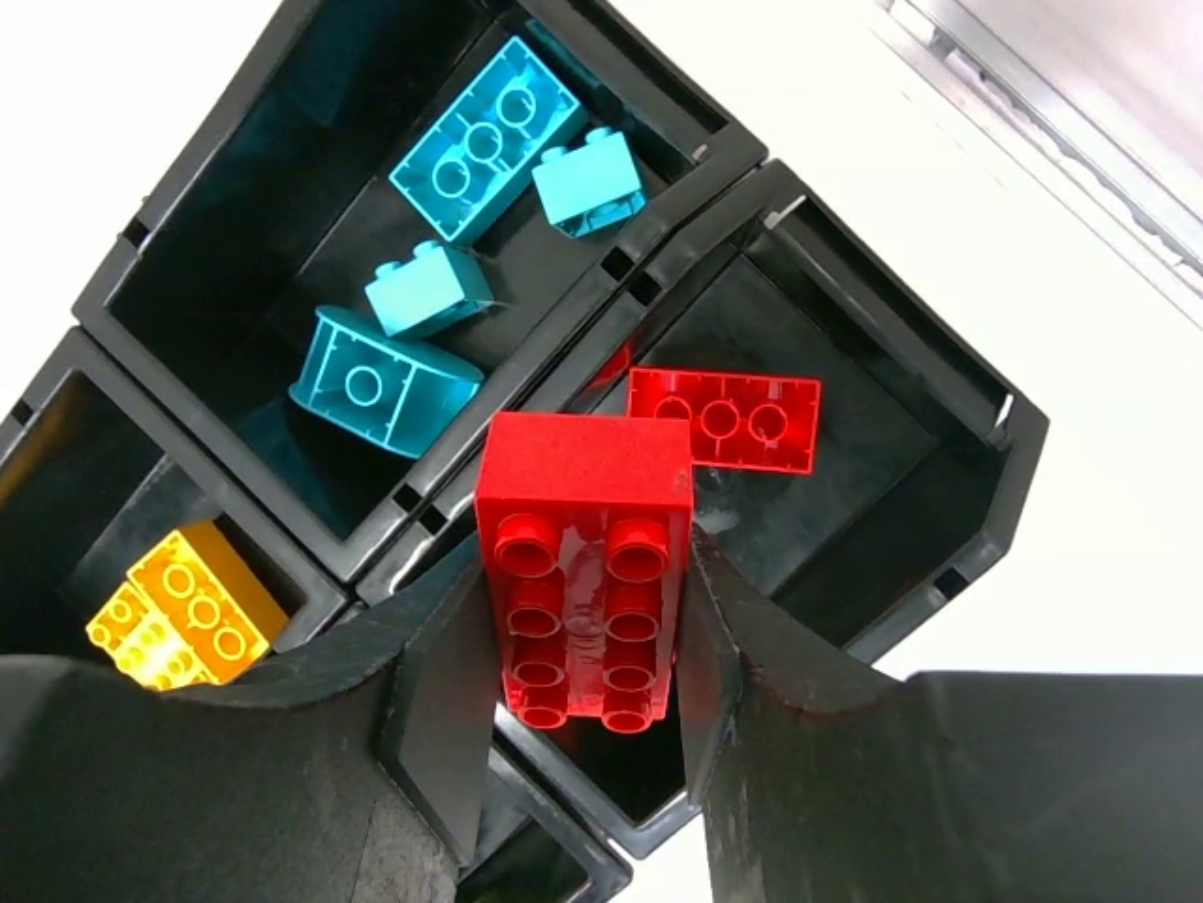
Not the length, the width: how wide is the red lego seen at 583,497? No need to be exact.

3 cm

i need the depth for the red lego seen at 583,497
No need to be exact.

11 cm

